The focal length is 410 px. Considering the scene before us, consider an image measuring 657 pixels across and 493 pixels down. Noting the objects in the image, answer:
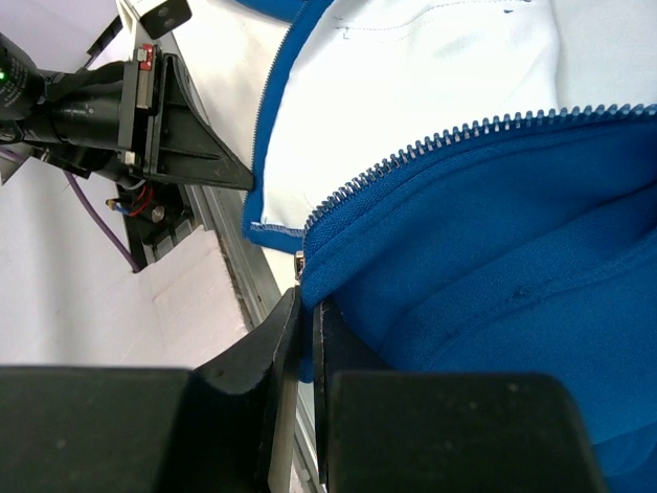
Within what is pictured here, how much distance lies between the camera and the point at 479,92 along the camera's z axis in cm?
28.8

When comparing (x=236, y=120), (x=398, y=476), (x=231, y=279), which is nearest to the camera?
(x=398, y=476)

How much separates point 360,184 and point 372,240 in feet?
0.053

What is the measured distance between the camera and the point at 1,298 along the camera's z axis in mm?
604

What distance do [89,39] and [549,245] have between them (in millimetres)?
755

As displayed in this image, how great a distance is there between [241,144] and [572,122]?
0.358 metres

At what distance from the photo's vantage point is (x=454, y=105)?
0.294 meters

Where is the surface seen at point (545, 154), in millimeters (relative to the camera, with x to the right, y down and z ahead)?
(64, -27, 120)

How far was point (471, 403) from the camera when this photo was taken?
3.3 centimetres

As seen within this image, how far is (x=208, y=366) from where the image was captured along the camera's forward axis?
8.0cm

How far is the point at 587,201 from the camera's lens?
13.1 centimetres

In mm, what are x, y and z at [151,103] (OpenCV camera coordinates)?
(-132, -106, 303)

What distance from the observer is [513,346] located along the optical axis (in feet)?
0.434

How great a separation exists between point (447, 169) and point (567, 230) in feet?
0.164

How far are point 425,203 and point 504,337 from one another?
2.08 inches

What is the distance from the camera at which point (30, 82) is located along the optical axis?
10.90 inches

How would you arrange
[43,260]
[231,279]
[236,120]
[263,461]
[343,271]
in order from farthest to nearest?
[43,260] > [236,120] > [231,279] > [343,271] > [263,461]

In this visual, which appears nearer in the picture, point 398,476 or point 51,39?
point 398,476

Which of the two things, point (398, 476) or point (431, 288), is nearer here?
point (398, 476)

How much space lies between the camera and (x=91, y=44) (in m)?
0.650

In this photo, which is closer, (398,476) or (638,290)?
(398,476)

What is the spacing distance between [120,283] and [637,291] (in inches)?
18.89

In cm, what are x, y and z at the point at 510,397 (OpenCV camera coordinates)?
(1.5, 1.2, 3.3)
